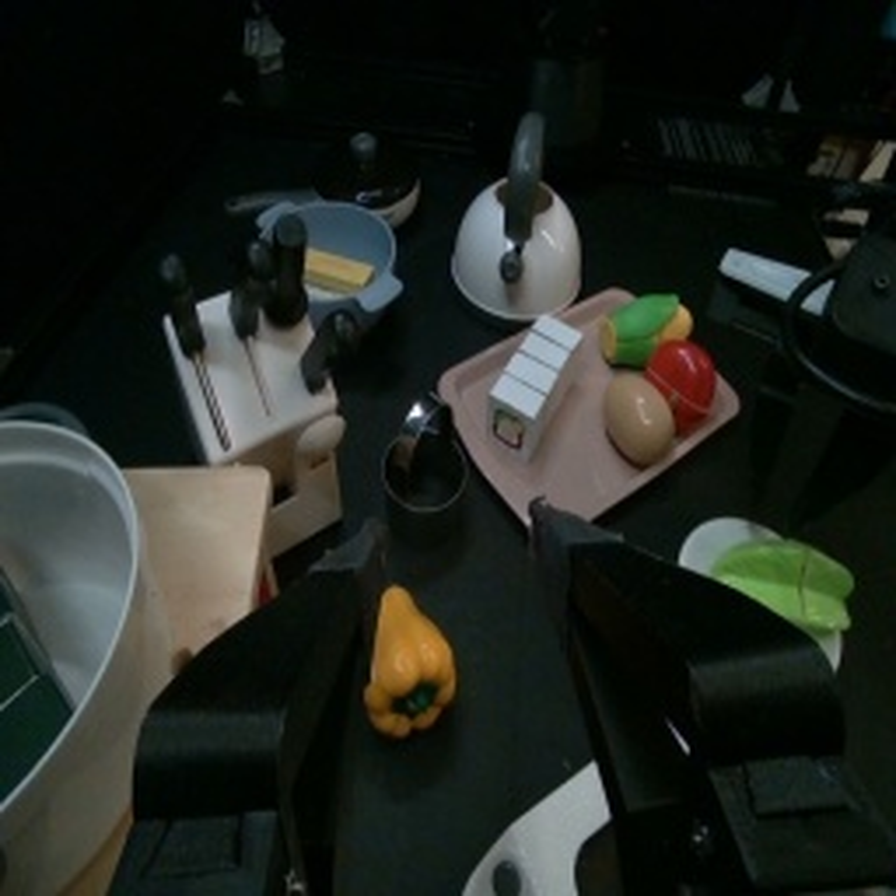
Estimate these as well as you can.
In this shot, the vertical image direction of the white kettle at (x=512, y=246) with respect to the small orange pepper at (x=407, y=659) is up.
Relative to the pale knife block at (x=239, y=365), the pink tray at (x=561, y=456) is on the right in the image.
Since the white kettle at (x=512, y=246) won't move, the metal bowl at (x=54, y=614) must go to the right in the image to meet it.
